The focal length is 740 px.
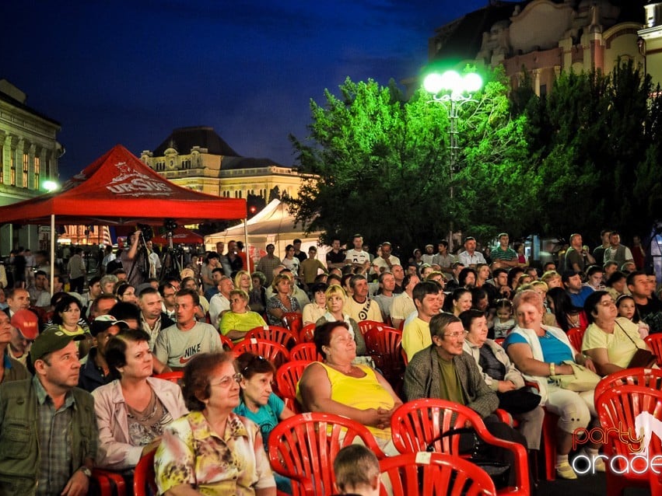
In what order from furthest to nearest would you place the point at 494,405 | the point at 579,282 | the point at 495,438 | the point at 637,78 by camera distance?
the point at 637,78 → the point at 579,282 → the point at 494,405 → the point at 495,438

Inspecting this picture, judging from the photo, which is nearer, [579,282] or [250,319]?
[250,319]

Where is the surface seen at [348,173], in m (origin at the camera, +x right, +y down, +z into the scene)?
(0.51, -2.23, 22.28)

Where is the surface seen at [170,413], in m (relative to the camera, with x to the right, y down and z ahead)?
(-0.95, 0.98, 4.42)

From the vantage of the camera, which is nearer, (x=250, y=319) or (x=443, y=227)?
(x=250, y=319)

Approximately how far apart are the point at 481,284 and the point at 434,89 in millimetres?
7977

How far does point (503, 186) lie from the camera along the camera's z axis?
2254 centimetres

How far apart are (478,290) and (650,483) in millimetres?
4491

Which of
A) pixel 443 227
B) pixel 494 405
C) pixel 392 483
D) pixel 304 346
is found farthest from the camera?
pixel 443 227

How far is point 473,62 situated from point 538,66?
446 cm

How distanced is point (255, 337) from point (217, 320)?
156 centimetres

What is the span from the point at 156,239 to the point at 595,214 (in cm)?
1537

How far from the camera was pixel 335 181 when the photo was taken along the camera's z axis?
2364cm

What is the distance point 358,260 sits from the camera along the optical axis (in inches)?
614

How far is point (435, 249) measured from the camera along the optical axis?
2267 cm

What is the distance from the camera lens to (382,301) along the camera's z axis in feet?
35.6

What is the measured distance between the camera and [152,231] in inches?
594

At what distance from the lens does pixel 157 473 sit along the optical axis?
128 inches

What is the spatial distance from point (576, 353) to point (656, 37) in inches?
1275

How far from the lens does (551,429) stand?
6.01 m

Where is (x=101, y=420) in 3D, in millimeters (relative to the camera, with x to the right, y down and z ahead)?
(-1296, 978, 4205)

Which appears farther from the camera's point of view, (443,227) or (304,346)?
(443,227)

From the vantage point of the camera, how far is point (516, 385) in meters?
5.91
